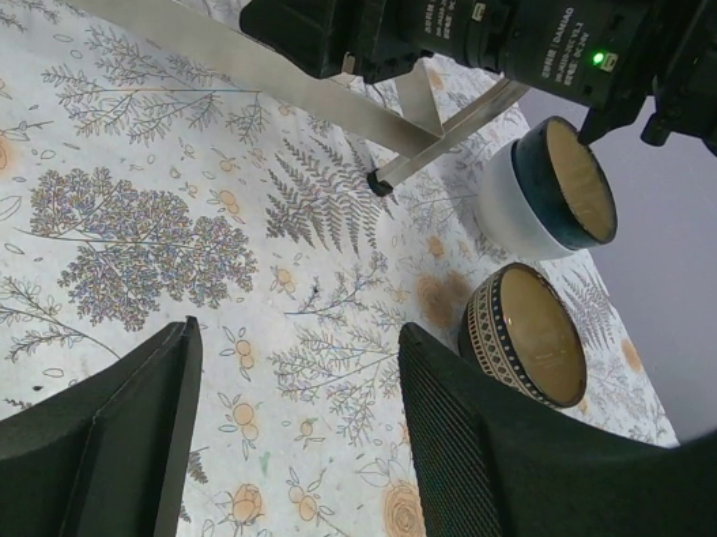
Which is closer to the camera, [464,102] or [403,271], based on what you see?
[403,271]

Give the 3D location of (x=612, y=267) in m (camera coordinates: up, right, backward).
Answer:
(0.002, 0.337, -0.814)

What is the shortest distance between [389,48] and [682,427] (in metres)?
0.71

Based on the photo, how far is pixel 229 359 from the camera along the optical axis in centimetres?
31.2

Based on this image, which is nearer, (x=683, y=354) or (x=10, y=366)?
(x=10, y=366)

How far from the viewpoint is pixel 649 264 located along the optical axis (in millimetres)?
786

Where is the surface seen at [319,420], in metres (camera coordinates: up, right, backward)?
(-0.088, -0.024, -0.340)

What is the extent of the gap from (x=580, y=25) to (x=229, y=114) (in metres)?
0.23

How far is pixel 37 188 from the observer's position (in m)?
0.27

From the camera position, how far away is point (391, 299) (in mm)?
434

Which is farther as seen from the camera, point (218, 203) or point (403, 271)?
point (403, 271)

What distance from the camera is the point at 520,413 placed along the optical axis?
88mm

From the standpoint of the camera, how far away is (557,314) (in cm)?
48.7

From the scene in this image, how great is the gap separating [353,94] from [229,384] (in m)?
0.19

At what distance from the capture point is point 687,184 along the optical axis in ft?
2.45

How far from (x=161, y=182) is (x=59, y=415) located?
0.26 metres

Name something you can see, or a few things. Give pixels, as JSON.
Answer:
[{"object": "brown-gold bowl", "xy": [527, 335]}]

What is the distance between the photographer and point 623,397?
0.66 metres
